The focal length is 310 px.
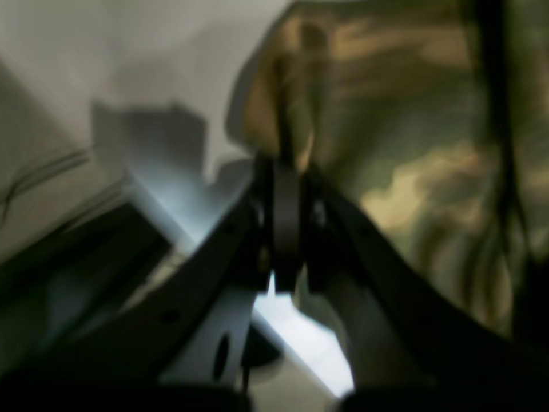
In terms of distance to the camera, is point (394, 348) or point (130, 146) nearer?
point (394, 348)

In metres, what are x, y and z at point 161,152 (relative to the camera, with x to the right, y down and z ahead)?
(-0.046, -0.022, 0.132)

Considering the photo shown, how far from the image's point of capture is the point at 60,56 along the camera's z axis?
0.119 m

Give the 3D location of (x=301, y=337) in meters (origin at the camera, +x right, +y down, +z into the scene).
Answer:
(0.016, 0.075, 0.176)

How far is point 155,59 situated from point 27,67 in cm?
4.8

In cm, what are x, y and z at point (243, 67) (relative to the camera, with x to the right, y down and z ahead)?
(-1.1, -5.1, 11.7)

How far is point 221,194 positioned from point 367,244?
3.23 inches

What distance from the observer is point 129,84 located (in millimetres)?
122

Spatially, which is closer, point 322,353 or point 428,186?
point 428,186

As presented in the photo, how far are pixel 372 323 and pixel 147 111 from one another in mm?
112

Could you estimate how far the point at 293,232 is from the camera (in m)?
0.089

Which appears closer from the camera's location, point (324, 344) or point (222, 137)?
point (222, 137)

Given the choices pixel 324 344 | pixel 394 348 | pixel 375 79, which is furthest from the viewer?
pixel 324 344

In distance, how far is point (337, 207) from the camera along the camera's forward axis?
3.42 inches

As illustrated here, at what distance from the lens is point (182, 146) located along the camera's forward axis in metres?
0.131

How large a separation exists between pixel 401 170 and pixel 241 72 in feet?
0.244

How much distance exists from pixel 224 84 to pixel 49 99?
68 mm

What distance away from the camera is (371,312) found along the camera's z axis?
6.3cm

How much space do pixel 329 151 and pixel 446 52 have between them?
5.7cm

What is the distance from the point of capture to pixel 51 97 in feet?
0.411

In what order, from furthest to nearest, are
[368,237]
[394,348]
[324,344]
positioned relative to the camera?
[324,344], [368,237], [394,348]

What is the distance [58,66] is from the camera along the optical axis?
0.120 meters

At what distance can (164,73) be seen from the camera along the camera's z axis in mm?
120
